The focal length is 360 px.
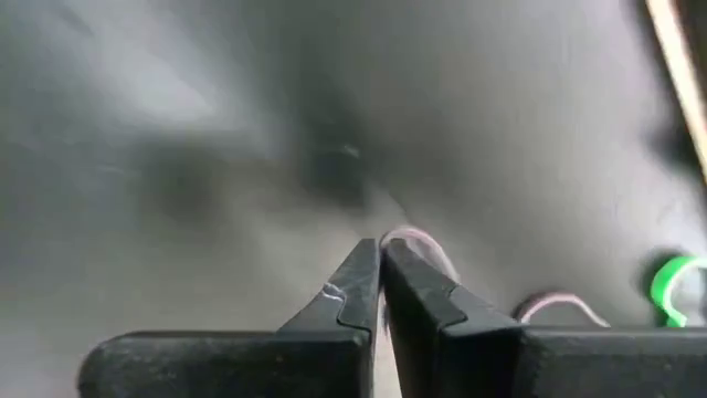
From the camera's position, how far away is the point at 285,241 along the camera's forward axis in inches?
5.57

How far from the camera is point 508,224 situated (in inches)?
6.03

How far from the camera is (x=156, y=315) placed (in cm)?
14.1

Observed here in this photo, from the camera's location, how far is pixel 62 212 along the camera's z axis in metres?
0.127

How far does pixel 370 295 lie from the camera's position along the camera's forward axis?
0.230 ft

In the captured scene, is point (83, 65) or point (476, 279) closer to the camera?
point (83, 65)

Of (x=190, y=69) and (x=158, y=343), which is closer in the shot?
(x=158, y=343)

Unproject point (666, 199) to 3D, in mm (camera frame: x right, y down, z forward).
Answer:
(142, 0, 160)

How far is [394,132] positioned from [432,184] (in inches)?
1.03

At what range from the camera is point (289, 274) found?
14.5cm

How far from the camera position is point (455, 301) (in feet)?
0.221

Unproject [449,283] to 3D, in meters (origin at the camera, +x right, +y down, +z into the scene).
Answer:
(0.020, 0.017, 0.075)

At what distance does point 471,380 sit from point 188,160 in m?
0.117

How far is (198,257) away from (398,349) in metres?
0.089

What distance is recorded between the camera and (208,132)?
0.128 m

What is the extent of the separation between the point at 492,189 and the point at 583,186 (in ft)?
0.139

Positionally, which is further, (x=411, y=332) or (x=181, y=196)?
(x=181, y=196)
